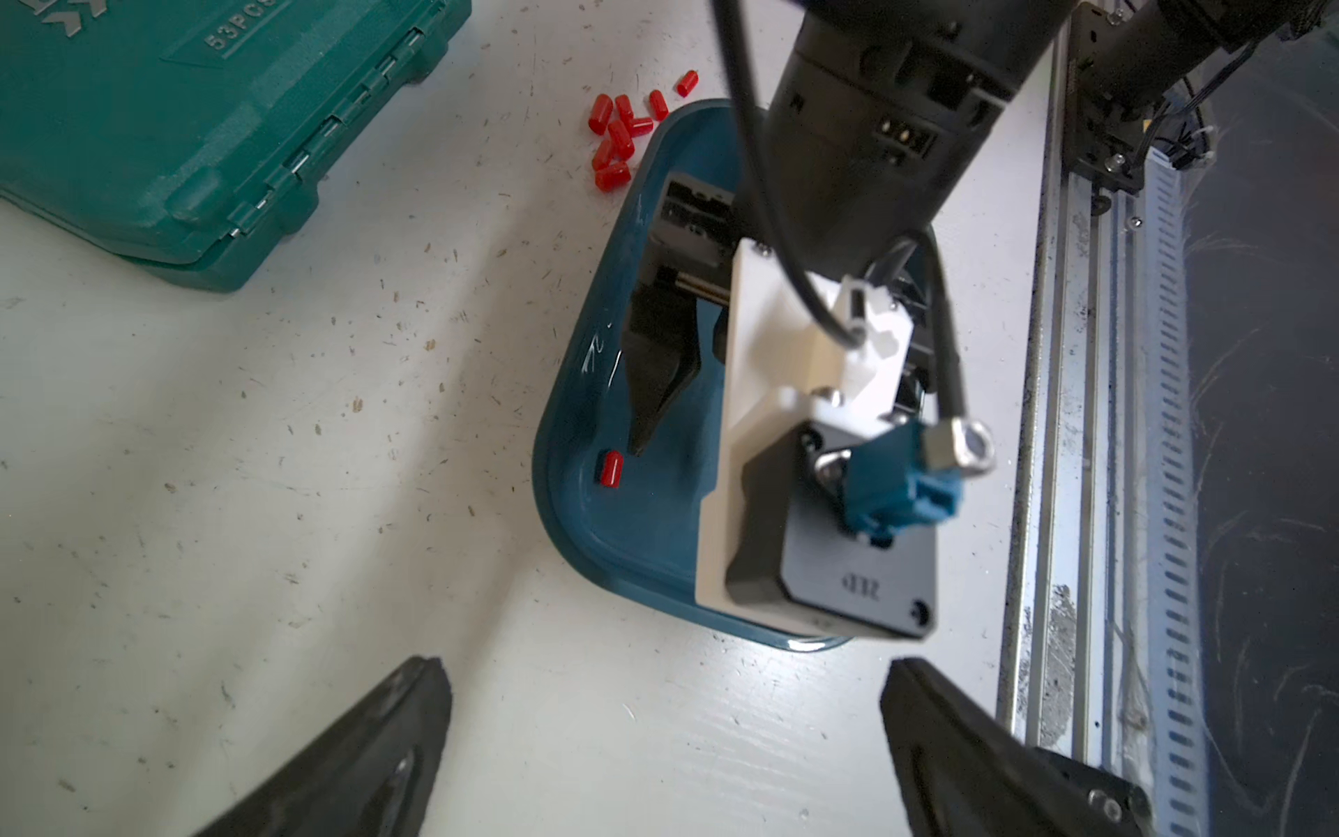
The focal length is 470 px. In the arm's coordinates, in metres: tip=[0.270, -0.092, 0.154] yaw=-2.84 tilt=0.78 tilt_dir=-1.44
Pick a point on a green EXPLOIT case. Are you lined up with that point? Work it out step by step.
Green EXPLOIT case: at (183, 114)
Going straight down, the gripper lands at: (618, 614)
Error right in the image ~ -0.194 m
Error up in the image ~ 0.194 m
Image right, in the arm's axes = (cos(yaw), sin(yaw)) = (cos(-2.84), sin(-2.84)) = (-0.955, -0.297)
Image up, in the arm's axes = (-sin(yaw), cos(yaw)) = (0.297, -0.955)
Move = error right * image right + error up * image up = -0.194 * (-0.955, -0.297) + 0.194 * (0.297, -0.955) = (0.243, -0.128) m
New position = tip + move = (0.270, -0.092) + (0.243, -0.128) = (0.513, -0.220) m
Distance to move = sqrt(0.243**2 + (-0.128)**2) = 0.275 m
Lined up (within 0.02 m)? 0.275 >= 0.02, so no
